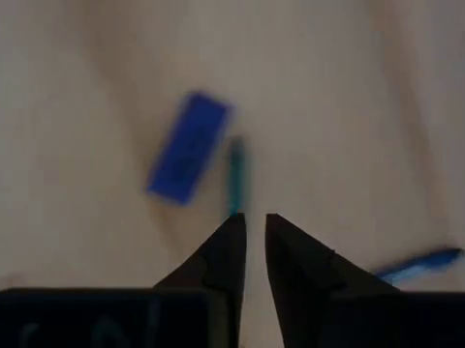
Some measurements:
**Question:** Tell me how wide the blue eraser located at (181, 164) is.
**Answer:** About 2.0 centimeters.

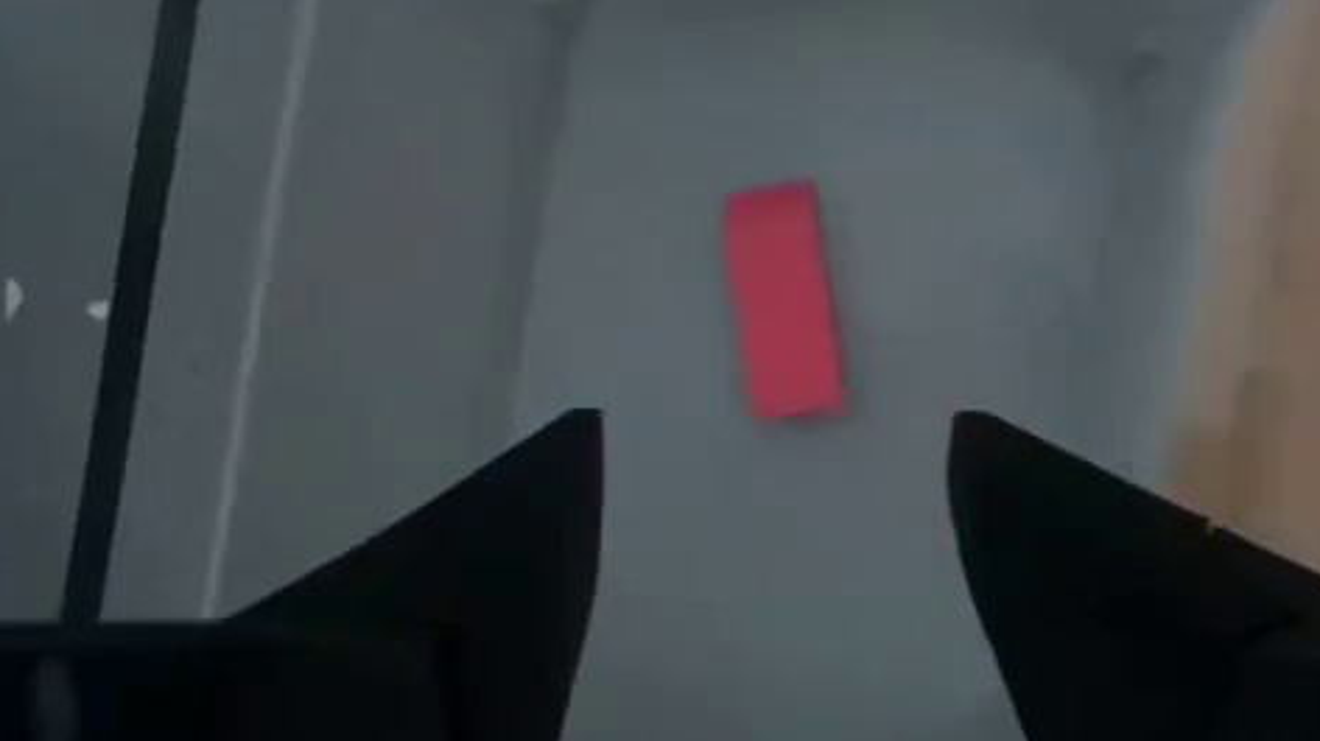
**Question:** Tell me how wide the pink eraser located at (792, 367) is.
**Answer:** About 1.9 centimeters.

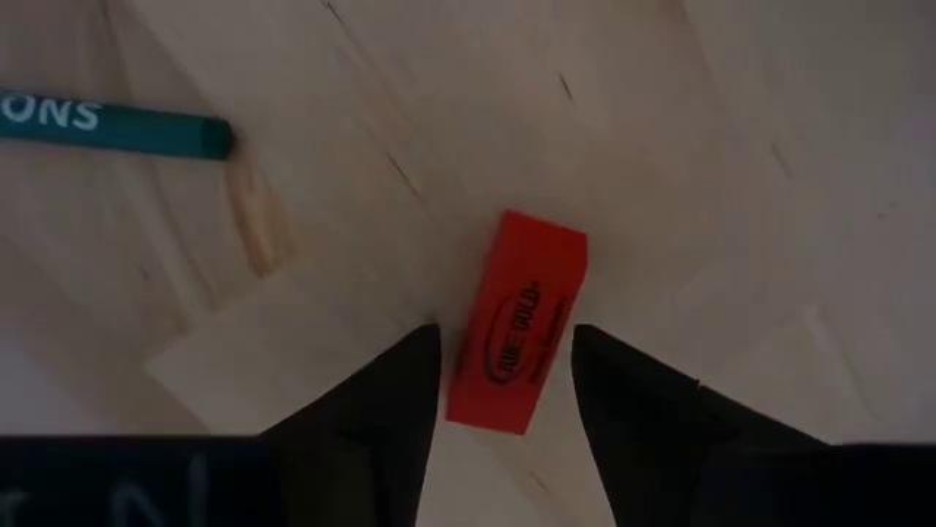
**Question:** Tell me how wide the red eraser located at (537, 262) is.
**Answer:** About 2.0 centimeters.

